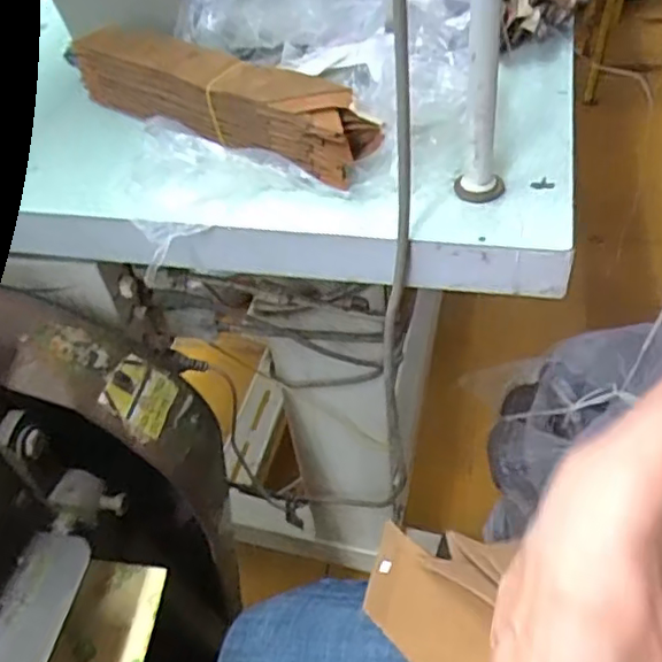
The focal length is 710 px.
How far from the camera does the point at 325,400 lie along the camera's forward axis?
2.356 ft

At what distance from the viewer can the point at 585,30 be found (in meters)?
2.101

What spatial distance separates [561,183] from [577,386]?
2.142ft

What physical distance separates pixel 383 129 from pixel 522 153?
9.4 cm

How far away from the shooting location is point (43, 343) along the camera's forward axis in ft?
1.530

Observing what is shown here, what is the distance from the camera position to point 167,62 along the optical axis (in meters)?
0.477

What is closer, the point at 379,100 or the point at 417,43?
the point at 379,100

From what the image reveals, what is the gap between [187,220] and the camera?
44.6 cm

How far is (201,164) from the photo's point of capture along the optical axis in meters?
0.437

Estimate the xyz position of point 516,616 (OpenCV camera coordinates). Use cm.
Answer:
(7.8, 12.0, 29.7)

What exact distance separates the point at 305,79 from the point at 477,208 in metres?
0.134

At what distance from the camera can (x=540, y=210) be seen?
0.421 m

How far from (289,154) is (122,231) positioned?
0.117m

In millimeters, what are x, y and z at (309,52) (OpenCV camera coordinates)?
(-16, -205, 520)

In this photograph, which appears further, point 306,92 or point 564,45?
point 564,45

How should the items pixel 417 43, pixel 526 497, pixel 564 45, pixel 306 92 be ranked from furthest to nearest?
pixel 526 497 → pixel 564 45 → pixel 417 43 → pixel 306 92

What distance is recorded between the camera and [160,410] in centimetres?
50.6

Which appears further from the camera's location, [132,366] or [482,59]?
[132,366]

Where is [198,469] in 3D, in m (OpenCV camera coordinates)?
(-0.100, 0.105, 0.536)

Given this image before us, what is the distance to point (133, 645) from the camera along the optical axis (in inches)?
20.04

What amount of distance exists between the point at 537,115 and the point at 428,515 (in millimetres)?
812

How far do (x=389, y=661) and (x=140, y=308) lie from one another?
0.314 m

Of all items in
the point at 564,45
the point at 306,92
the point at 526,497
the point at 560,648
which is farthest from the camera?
the point at 526,497
